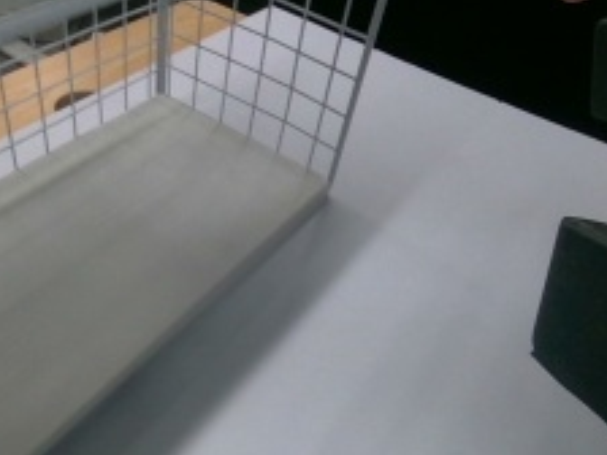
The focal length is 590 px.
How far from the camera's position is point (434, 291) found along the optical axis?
1.198 feet

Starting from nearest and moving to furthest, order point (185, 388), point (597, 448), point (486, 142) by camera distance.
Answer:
point (185, 388), point (597, 448), point (486, 142)

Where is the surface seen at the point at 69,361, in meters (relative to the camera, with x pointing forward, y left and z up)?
(0.263, 0.110, -0.063)

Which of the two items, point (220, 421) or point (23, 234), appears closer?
point (220, 421)

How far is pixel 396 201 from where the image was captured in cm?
42.1

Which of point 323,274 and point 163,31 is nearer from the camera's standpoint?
point 323,274

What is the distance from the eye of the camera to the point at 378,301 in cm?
35.0

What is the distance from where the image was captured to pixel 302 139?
1.485 ft

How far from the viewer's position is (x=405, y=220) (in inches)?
16.07

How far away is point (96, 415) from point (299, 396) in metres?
0.099

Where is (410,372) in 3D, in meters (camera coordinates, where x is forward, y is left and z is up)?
(0.318, -0.055, -0.077)

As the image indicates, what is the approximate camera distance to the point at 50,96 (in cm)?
46.6

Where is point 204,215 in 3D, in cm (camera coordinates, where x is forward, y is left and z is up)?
(35.3, 6.0, 0.7)

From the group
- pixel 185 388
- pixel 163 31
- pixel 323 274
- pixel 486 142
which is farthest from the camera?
pixel 486 142

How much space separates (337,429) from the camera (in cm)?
28.4

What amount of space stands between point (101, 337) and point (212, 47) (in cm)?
32.5

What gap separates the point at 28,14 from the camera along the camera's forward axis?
0.444 feet

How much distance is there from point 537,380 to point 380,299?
0.091 m

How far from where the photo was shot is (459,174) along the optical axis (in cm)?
45.8

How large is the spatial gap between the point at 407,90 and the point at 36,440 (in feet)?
1.381

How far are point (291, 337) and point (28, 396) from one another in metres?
0.137

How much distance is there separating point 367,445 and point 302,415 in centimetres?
3.3

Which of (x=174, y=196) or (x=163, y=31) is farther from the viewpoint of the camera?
(x=163, y=31)
